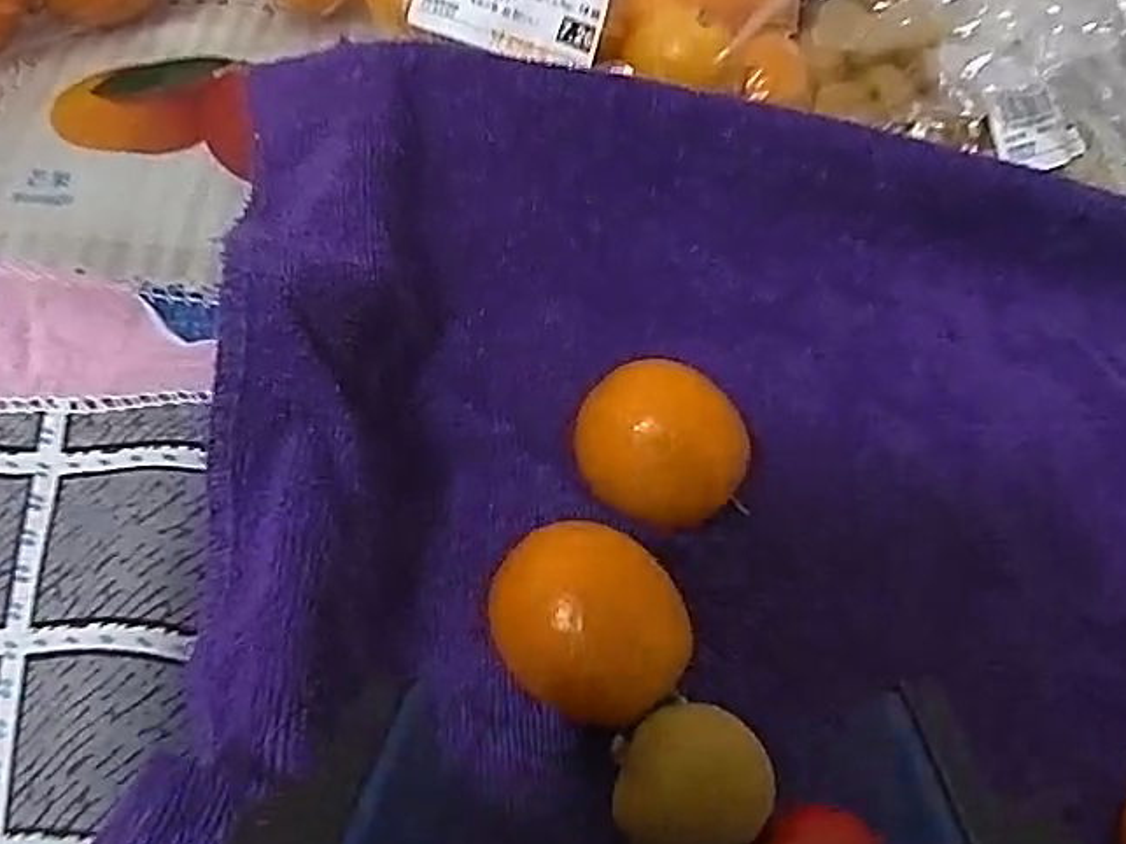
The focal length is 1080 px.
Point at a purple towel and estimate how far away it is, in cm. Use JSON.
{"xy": [1044, 421], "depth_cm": 27.1}
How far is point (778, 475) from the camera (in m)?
0.236
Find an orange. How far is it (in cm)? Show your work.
Pixel: (587, 618)
Endpoints: (513, 548), (662, 697)
Apparent span = √((662 - 513)² + (697 - 548)²) = 211 px
Actual span ≈ 3.6 cm
Depth = focal length · actual span / apparent span = 1080 · 3.6 / 211 = 18.4 cm
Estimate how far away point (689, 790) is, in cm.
16.8
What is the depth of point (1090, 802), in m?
0.209
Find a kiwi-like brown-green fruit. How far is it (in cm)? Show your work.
Pixel: (694, 792)
Endpoints: (619, 776), (775, 798)
Apparent span = √((775 - 619)² + (798 - 776)²) = 158 px
Actual span ≈ 2.6 cm
Depth = focal length · actual span / apparent span = 1080 · 2.6 / 158 = 17.8 cm
